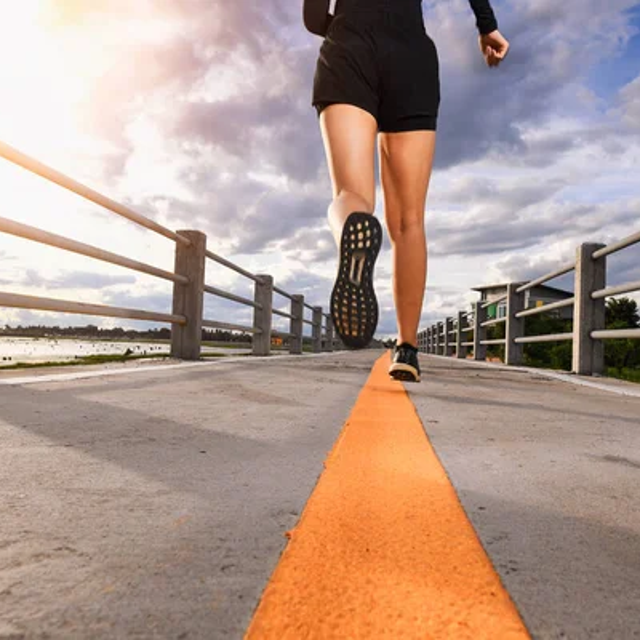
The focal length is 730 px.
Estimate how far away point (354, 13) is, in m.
1.594
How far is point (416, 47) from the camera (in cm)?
163.7
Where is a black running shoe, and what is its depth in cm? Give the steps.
Pixel: (357, 282)
Edges: (352, 348), (362, 213)
Apparent span = sqrt((362 - 352)^2 + (348 - 213)^2) = 135 px
Real span ≈ 26.0 cm
Depth = focal length * real span / apparent span = 730 * 26.0 / 135 = 140.6 cm
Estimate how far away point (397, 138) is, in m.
1.672
